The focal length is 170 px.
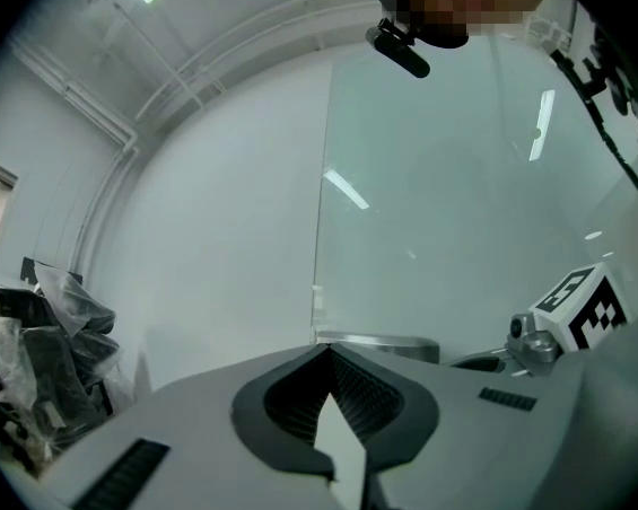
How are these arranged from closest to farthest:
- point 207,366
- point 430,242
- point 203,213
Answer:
point 430,242 → point 207,366 → point 203,213

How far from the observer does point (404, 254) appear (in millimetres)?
254

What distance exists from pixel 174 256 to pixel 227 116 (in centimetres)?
112.9

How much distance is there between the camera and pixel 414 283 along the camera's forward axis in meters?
0.237

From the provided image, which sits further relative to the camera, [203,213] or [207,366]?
[203,213]

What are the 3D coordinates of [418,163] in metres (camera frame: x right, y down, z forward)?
(0.188, -0.179, 0.277)

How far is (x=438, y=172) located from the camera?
0.834 ft

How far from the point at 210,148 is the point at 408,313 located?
1.305 meters

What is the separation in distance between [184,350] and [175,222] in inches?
24.63

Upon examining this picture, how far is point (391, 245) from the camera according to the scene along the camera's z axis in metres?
0.271

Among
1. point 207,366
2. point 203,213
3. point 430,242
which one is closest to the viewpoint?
point 430,242

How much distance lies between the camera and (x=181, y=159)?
1076 mm

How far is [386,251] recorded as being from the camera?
0.276m

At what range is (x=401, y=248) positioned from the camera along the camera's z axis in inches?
10.22

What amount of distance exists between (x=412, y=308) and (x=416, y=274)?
0.177 feet

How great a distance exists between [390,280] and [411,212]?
122 millimetres

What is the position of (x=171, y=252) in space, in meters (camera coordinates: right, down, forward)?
(-0.703, -0.020, 0.675)

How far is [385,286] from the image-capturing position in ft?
0.898

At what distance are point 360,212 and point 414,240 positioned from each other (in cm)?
12.6

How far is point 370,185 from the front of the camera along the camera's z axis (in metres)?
0.325

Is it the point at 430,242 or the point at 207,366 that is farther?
the point at 207,366

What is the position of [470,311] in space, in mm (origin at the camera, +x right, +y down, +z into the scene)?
(233, 87, 200)
